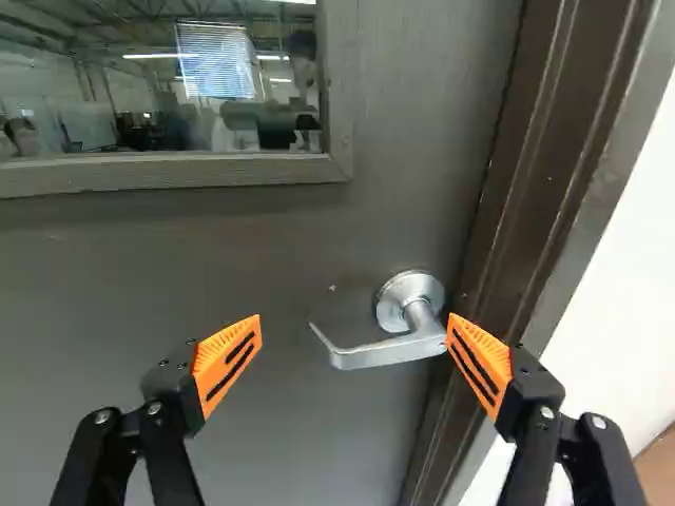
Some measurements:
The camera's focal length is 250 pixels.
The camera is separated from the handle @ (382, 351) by 22.9 cm.
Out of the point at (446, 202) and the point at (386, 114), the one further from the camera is the point at (446, 202).
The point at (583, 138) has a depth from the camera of 16.8 cm.
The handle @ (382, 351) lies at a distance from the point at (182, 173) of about 21.7 cm.
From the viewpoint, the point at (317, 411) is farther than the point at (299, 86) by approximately 16.3 cm.
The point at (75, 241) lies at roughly 19.3 cm from the camera.
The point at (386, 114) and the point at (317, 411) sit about 37.1 cm from each other.
